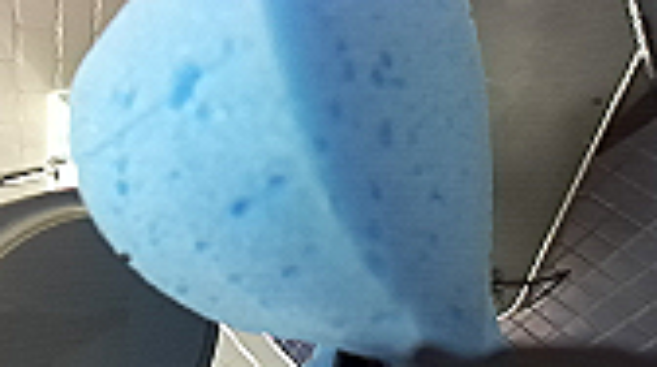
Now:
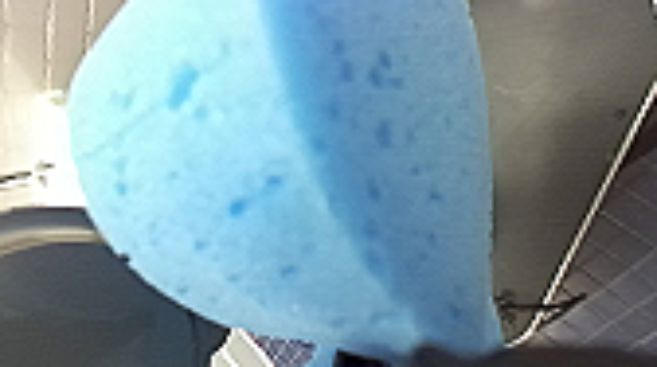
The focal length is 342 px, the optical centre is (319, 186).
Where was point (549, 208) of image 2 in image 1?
[532, 191]
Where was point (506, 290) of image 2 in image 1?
[494, 268]
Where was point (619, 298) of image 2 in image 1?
[611, 277]
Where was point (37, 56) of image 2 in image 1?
[47, 55]
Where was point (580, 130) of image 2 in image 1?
[560, 118]
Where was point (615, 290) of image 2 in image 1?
[606, 270]
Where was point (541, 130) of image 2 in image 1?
[524, 119]
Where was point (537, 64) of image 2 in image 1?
[520, 56]
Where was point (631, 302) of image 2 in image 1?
[620, 280]
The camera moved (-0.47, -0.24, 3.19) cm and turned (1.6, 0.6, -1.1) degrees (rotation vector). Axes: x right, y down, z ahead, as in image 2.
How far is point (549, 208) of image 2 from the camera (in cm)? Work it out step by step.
Match in image 1: (532, 191)
Lens distortion: small
With the camera's turn undone = (532, 191) rotated by (-1.6, -0.6, 1.1) degrees = (527, 205)
Disparity in x = 527 − 549 = -22 px
Pixels from centre = 527 − 319 = 208 px
Depth = (focal length × move right − pixels from centre × move ahead) / disparity = (342 × (-0.47) − 208 × 3.19) / (-22) = (-160.74 − 663.52) / (-22) = -824.26 / (-22) = 37.5 cm
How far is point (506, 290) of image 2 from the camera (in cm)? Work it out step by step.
Match in image 1: (494, 268)
Lens distortion: small
With the camera's turn undone = (494, 268) rotated by (-1.6, -0.6, 1.1) degrees = (489, 281)
Disparity in x = 489 − 506 = -17 px
Pixels from centre = 489 − 319 = 170 px
Depth = (focal length × move right − pixels from centre × move ahead) / disparity = (342 × (-0.47) − 170 × 3.19) / (-17) = (-160.74 − 542.3) / (-17) = -703.04 / (-17) = 41.4 cm
